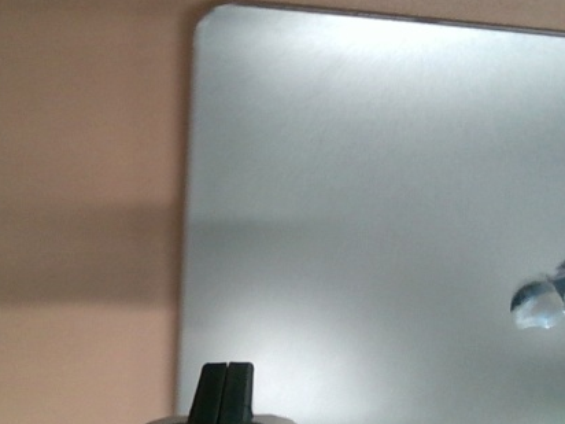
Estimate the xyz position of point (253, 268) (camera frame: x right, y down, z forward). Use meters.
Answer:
(-0.011, 0.021, 0.199)

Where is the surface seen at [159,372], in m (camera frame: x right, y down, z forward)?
(-0.052, 0.068, 0.226)

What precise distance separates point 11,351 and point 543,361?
24.2 cm

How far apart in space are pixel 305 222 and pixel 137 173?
0.061 metres

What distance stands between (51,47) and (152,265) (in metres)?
0.084

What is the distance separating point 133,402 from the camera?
233mm

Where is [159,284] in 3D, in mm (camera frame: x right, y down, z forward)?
(-46, 27, 200)

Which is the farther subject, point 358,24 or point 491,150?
point 491,150

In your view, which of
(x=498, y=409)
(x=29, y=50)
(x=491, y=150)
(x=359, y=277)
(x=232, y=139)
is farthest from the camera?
(x=498, y=409)

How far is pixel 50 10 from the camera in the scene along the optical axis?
0.460ft

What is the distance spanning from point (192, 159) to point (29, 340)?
0.331ft

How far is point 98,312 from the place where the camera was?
201 mm

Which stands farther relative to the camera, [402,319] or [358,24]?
[402,319]

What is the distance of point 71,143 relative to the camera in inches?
6.40

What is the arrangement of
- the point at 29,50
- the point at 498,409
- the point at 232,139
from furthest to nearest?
the point at 498,409 → the point at 232,139 → the point at 29,50

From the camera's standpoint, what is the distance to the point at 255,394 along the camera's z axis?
238 mm

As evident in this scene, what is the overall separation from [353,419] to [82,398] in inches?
4.97

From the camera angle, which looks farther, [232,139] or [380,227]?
[380,227]

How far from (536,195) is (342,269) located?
3.15 inches

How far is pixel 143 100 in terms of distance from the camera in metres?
0.160

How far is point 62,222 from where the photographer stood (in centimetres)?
17.7

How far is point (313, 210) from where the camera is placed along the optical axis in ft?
0.625

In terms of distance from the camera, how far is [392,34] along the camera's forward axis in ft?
0.527
